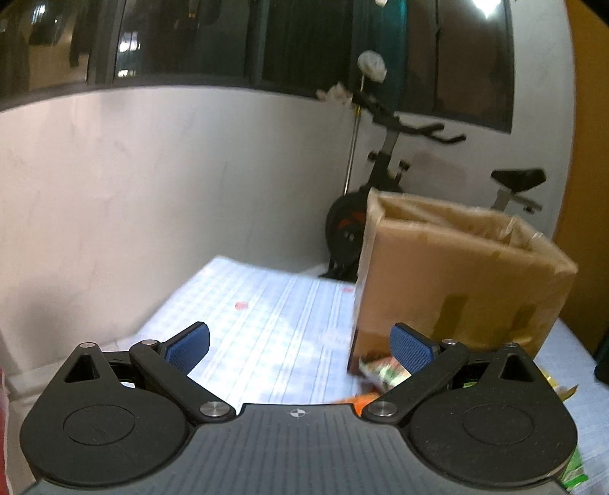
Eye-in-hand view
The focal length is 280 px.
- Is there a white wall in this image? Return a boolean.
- true
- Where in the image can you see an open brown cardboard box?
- (x=461, y=278)
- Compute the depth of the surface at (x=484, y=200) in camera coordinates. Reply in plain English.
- The z-distance from the camera to the surface at (x=484, y=200) is 44.0 inches.
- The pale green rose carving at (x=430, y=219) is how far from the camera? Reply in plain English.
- I can't answer that: there isn't a pale green rose carving in the photo.
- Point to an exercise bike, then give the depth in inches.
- (x=384, y=182), 49.6 inches
